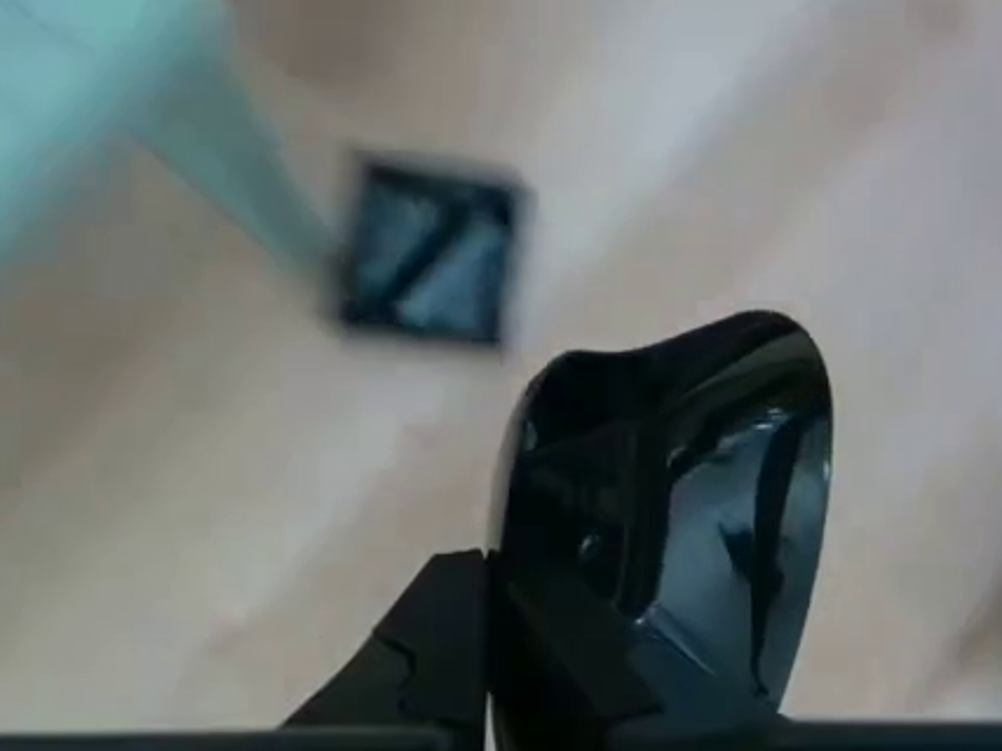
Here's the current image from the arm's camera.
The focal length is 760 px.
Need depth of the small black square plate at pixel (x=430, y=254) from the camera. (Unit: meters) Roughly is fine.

approx. 0.26 m

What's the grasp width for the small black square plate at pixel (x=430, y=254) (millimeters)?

approx. 57 mm

